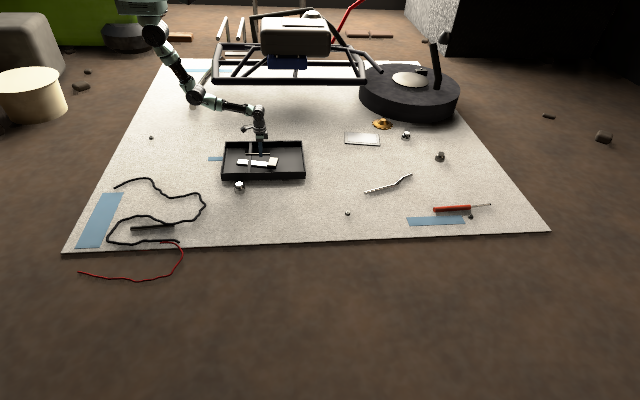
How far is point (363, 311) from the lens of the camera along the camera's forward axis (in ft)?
4.61

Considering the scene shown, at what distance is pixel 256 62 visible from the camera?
8.443 feet

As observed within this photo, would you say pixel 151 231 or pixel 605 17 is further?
pixel 605 17

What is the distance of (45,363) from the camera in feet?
3.94

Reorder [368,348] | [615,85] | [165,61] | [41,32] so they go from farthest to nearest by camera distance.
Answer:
[615,85] → [41,32] → [165,61] → [368,348]

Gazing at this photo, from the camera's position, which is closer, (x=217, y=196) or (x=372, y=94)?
(x=217, y=196)

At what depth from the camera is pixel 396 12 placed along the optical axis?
4585 millimetres

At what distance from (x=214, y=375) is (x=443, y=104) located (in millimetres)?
2073

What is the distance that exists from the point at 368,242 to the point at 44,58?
2.52 m

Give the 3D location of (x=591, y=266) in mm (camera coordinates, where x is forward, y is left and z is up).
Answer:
(1634, -1200, -294)

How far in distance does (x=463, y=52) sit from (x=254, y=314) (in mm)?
3192

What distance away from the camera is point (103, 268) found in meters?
1.49

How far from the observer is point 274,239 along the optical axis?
5.370 feet

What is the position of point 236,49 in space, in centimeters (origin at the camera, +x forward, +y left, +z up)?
(280.0, 63.3, 114.0)

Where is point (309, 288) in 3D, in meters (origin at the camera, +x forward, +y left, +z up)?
(1.470, 0.042, -0.352)

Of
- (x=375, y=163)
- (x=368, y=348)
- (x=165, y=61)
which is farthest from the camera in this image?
(x=375, y=163)

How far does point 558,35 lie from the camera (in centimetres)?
345.7

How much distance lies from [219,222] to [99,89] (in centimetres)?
171.5

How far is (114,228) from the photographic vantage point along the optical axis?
162.2cm

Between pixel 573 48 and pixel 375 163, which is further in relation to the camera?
pixel 573 48

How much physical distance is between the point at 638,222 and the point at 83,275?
2.58 m

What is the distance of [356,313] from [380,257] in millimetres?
305

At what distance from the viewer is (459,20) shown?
10.727 feet
